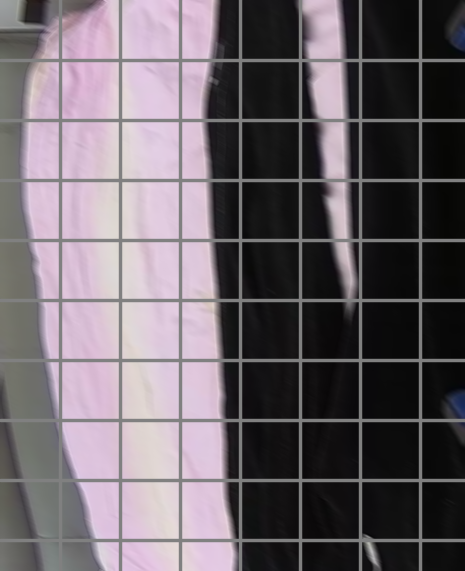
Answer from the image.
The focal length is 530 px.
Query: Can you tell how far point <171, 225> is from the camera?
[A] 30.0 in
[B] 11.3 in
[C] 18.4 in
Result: A
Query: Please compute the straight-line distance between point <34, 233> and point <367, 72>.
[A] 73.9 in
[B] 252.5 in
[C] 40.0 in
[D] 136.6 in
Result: C
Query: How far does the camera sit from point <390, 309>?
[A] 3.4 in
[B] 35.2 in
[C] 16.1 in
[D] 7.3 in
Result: C
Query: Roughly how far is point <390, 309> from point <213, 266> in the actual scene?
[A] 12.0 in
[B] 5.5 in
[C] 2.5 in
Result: A
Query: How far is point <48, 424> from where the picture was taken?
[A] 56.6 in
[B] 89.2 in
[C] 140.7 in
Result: A
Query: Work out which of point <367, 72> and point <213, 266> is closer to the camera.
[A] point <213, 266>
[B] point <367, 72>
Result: B
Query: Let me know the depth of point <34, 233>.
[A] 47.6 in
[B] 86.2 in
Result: A
